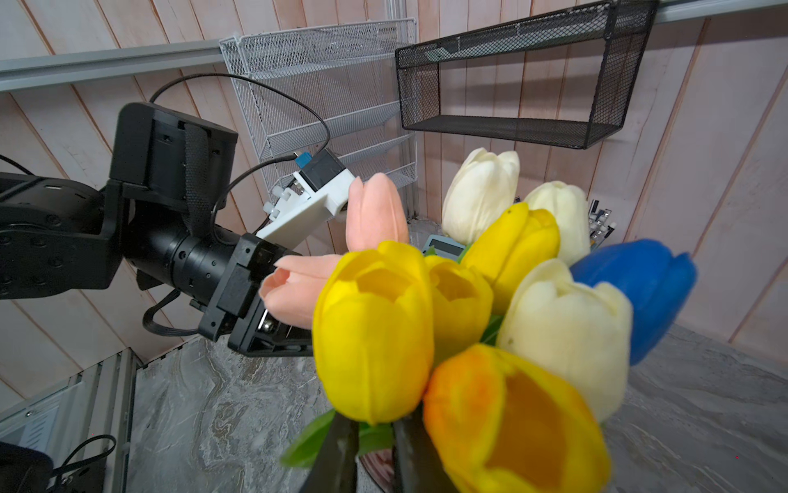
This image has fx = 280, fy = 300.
The hand-frame displacement from the fingertips to the blue tulip at column 638, row 266 is 83 mm right, 42 mm up and 14 mm forward.
The along-axis distance from the fingertips to the yellow tulip at column 521, row 240 works out to 26 mm.
Compared with the jaws, the yellow tulip at column 521, row 240 is off to the right.
The vertical component of the yellow tulip at column 521, row 240's offset from the gripper axis, in the wrist image, is 45 mm up.
